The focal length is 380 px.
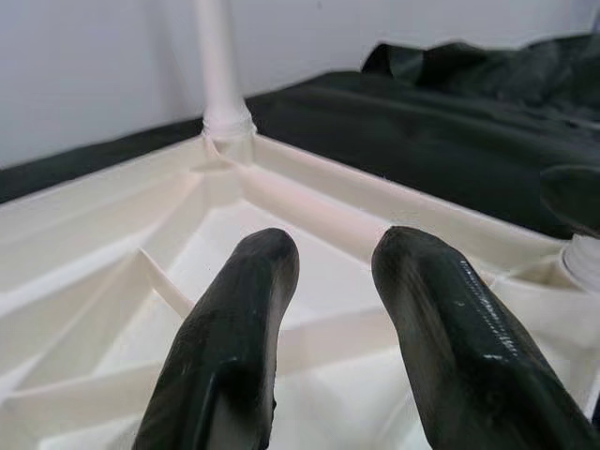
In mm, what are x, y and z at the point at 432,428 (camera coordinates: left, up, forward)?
(-23, -36, 67)

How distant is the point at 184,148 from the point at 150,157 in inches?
1.31

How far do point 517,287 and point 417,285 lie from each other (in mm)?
156

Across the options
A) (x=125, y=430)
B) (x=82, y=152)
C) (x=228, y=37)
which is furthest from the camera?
(x=82, y=152)

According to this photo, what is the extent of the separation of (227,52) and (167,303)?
0.207 m

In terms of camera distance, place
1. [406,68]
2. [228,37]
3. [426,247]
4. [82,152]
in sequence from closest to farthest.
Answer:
[426,247], [228,37], [82,152], [406,68]

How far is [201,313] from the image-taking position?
0.215 feet

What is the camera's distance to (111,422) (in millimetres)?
161

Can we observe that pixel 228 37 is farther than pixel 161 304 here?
Yes

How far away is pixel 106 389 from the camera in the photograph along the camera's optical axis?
0.556ft

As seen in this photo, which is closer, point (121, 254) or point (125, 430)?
point (125, 430)

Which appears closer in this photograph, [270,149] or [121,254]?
[121,254]

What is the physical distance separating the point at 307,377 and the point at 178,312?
0.265ft

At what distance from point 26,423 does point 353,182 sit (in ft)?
0.753

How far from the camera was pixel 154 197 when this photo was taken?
0.286 metres

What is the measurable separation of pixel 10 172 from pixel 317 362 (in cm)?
35.6

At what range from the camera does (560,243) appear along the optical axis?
0.672 ft

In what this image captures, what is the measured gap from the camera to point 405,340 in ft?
0.256

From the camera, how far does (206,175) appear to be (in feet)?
1.023

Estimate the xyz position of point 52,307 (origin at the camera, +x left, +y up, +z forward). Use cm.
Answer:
(13.8, -4.5, 20.8)

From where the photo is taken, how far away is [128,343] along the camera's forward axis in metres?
0.194

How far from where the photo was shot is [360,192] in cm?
28.3

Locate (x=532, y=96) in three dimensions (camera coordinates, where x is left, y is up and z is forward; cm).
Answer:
(-35.8, 20.3, 59.2)
